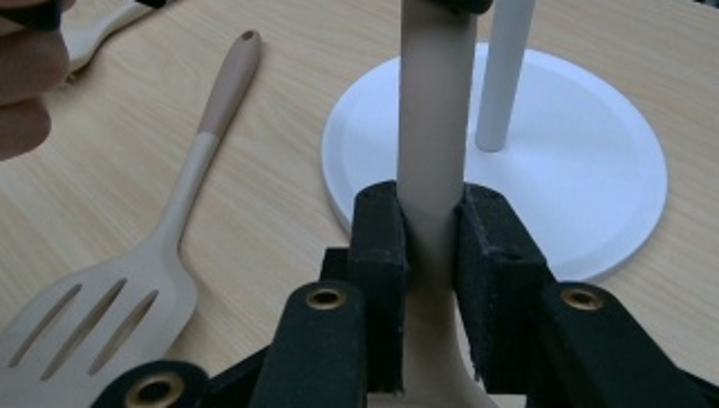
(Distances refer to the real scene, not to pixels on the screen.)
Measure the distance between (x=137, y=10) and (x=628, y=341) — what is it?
18.31 inches

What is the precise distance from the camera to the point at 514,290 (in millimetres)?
73

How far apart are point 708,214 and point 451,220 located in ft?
0.829

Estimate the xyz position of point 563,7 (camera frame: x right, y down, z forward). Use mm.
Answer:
(178, -171, 411)

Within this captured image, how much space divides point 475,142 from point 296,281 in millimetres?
136

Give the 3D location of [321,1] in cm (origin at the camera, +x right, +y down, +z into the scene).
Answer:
(-3.4, -18.3, 43.5)

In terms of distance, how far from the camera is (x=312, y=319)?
0.218ft

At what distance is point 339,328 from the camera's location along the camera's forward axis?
0.213 ft

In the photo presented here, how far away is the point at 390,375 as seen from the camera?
0.076 m

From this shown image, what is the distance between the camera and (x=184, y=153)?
1.057ft

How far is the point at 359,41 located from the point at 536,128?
16.6 cm

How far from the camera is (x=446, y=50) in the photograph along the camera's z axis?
0.082 metres

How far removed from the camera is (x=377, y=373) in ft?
0.251

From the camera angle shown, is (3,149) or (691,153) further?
(691,153)

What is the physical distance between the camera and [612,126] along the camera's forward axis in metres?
0.301

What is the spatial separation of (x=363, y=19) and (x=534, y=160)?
0.208 meters

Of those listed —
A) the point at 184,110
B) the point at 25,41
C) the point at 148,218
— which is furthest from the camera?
the point at 184,110

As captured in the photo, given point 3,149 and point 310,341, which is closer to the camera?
point 310,341

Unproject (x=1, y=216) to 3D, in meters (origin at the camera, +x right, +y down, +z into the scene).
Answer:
(-0.211, 0.007, 0.297)

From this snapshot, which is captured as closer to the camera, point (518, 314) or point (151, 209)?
point (518, 314)

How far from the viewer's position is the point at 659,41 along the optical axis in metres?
0.373

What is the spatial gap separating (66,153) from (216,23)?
6.61 inches

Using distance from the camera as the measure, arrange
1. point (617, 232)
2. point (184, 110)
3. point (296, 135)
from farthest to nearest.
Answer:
point (184, 110) → point (296, 135) → point (617, 232)
